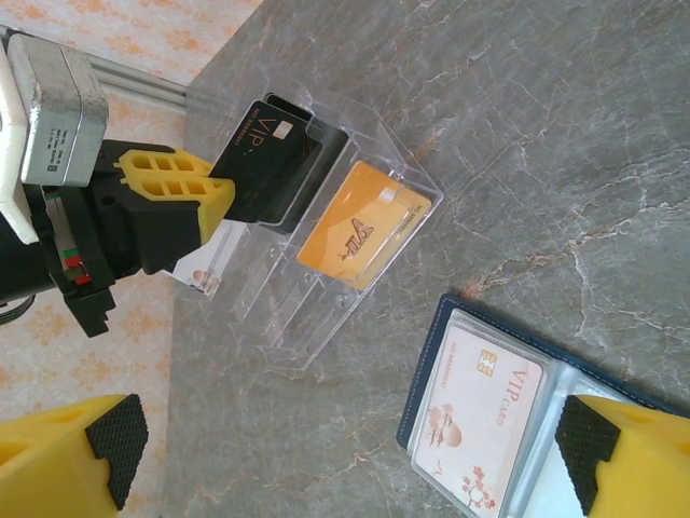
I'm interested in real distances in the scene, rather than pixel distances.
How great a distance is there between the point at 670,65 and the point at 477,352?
0.500ft

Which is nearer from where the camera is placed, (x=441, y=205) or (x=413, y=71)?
(x=441, y=205)

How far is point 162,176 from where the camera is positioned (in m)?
0.224

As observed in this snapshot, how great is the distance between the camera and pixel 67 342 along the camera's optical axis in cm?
62.3

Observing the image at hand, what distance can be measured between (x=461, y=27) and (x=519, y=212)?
126mm

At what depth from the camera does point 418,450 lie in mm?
245

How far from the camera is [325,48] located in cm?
37.8

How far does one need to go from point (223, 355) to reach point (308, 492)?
0.205 m

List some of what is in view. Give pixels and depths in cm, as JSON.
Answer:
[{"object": "black card", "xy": [270, 157], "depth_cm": 25.4}, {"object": "white card", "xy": [480, 416], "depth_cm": 21.4}]

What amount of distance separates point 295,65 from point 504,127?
0.850 ft

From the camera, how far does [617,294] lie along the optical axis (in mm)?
182

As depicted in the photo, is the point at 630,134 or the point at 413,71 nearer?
the point at 630,134

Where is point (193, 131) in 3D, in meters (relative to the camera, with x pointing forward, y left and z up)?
(0.653, 0.243, 0.193)

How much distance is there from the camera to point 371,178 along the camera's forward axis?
10.09 inches

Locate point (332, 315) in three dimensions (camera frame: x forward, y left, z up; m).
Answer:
(0.337, 0.013, -0.048)

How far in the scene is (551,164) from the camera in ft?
0.686

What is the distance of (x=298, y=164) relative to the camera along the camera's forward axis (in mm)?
265

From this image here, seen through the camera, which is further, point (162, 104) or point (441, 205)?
point (162, 104)
